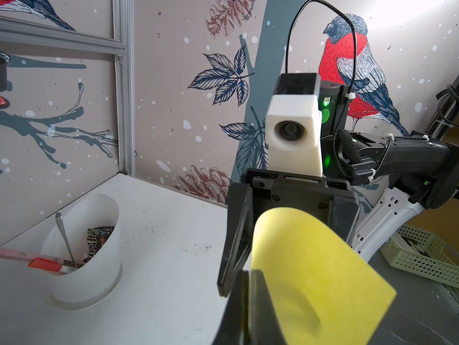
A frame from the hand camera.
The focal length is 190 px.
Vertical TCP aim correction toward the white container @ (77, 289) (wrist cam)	Down.
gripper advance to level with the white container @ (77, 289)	15.2 cm.
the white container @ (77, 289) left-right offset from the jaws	Left by 31.0 cm.
